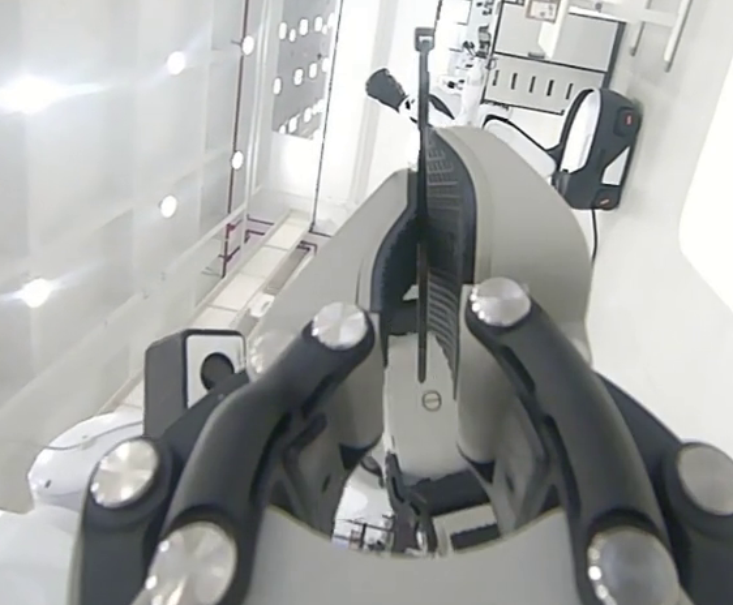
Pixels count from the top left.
[request] the spot at pixel x=513, y=81 or the spot at pixel x=39, y=217 nearer to camera
[reply] The spot at pixel x=513, y=81 is closer.
[request] From where this photo was taken, how far away is the spot at pixel x=37, y=146? Roughly is fine.
[reply] The spot at pixel x=37, y=146 sits about 5.4 m away.
[request] For this image, determine the depth of the spot at pixel x=328, y=204. Roughly is fine.
[reply] Looks like 8.4 m.
[request] Where along the depth axis is the spot at pixel x=283, y=104, counting from the camera? Roughly is fine.
[reply] It's 7.9 m away.
[request] If I'm looking through this camera, how far away is the spot at pixel x=3, y=367? Roughly is fine.
[reply] Estimated at 5.9 m.
[request] Say how far the spot at pixel x=283, y=104 is from the spot at pixel x=39, y=217. Roughly is fine.
[reply] My estimate is 3.5 m.
[request] Measure how far the spot at pixel x=3, y=367 and the spot at pixel x=707, y=546 are from each other. Roughly is fine.
[reply] I get 6.7 m.
